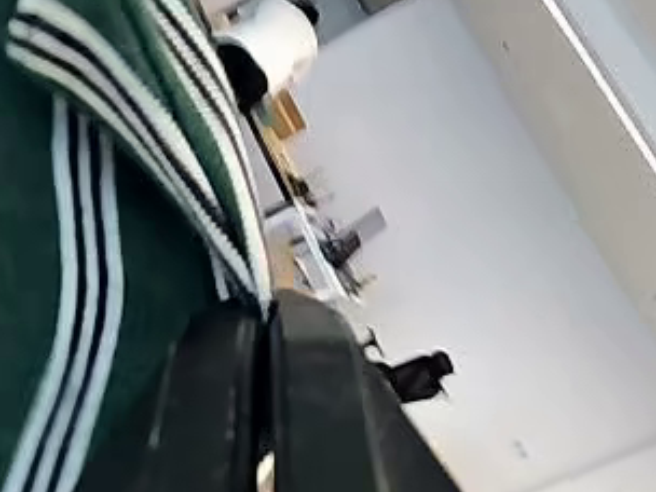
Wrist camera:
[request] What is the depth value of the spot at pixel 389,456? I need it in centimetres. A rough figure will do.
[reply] The depth is 6 cm.
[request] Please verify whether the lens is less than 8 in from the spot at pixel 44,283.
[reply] yes
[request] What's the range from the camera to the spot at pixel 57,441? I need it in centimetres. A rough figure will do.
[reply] About 10 cm from the camera.
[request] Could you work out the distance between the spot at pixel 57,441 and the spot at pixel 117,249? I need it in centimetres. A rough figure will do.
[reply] Roughly 3 cm in a straight line.
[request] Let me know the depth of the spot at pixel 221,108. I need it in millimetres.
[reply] Its depth is about 89 mm.
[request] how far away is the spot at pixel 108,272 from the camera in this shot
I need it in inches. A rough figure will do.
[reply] Maybe 4 in.
